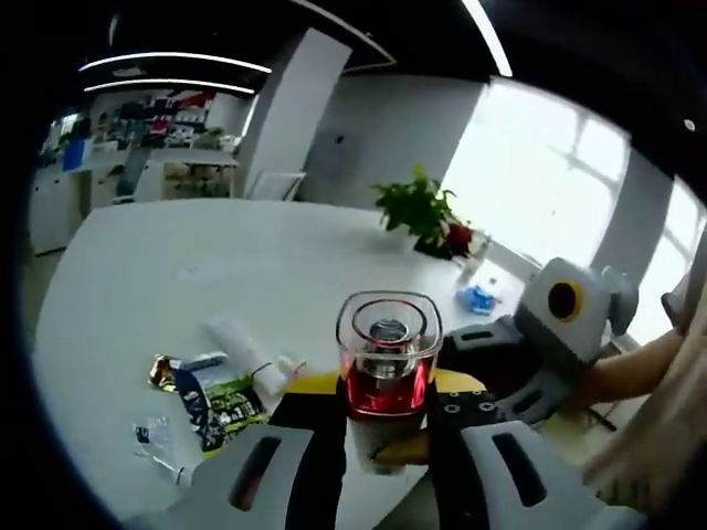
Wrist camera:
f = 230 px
Find the difference in distance from the camera, the surface at [299, 233] versus the red bottle located at [388, 369].
a. 1770 mm
b. 744 mm
c. 1148 mm
b
Quick one: depth of the surface at [504, 169]?
a. 3464 mm
b. 1872 mm
c. 1012 mm
d. 6410 mm
b
What's the distance to the surface at [417, 462] from the camera position?
a. 179 mm
b. 37 mm
c. 82 mm
d. 17 mm
c
Is the gap between the camera and the surface at [287, 94] smaller than 1000 mm?
a. Yes
b. No
b
Please tell me whether the surface at [360, 242] or the surface at [261, 166] is farther from the camera.
a. the surface at [360, 242]
b. the surface at [261, 166]
b
From the camera, how far is the surface at [271, 334]?
a. 382 mm
b. 261 mm
c. 178 mm
a
Please give distance of the surface at [299, 233] from the surface at [504, 169].
a. 2029 mm
b. 707 mm
c. 1005 mm
d. 1428 mm
a
The red bottle located at [388, 369] is how far from the surface at [360, 242]?
a. 903 mm
b. 1968 mm
a
